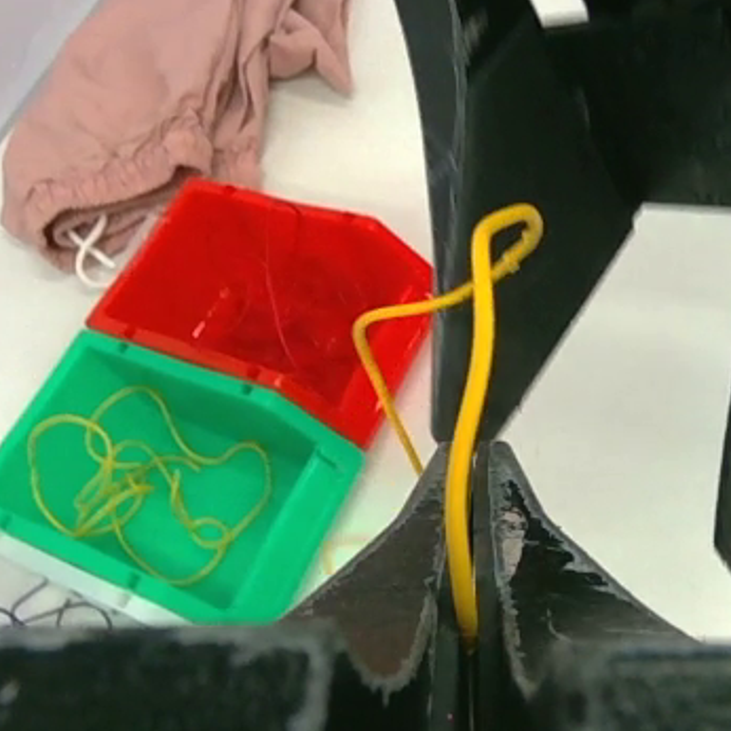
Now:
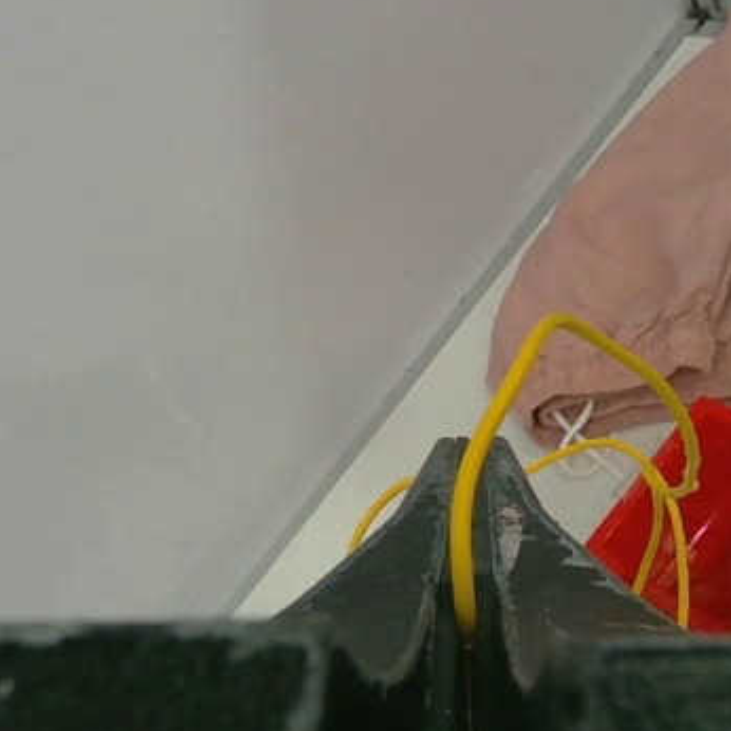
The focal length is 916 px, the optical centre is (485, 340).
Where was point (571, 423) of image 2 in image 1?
[84, 239]
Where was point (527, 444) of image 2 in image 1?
[45, 266]
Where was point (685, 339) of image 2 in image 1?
[179, 140]
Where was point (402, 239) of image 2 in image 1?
out of view
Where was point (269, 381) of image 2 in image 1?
out of view
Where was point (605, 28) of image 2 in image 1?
out of view
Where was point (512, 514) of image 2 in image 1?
on the gripper
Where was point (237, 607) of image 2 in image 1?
out of view
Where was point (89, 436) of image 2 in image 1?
out of view
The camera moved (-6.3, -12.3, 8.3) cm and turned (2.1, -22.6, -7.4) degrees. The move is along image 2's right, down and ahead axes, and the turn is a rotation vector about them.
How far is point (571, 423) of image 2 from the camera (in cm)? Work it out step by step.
Same point in image 1: (84, 239)
Lens distortion: small
With the camera's turn undone = (84, 239) rotated by (-2.1, 22.6, 7.4) degrees = (481, 256)
Disparity in y = 256 - 423 = -167 px
Pixels from centre = 256 - 340 = -84 px
Depth = (focal length * move down - pixels from centre * move ahead) / disparity = (916 * (-12.3) - (-84) * 8.3) / (-167) = (-11266.8 - (-697.2)) / (-167) = -10569.6 / (-167) = 63.3 cm
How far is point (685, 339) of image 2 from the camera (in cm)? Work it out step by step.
Same point in image 1: (179, 140)
Lens distortion: small
With the camera's turn undone = (179, 140) rotated by (-2.1, 22.6, 7.4) degrees = (575, 170)
Disparity in y = 170 - 339 = -169 px
Pixels from centre = 170 - 340 = -170 px
Depth = (focal length * move down - pixels from centre * move ahead) / disparity = (916 * (-12.3) - (-170) * 8.3) / (-169) = (-11266.8 - (-1411)) / (-169) = -9855.8 / (-169) = 58.3 cm
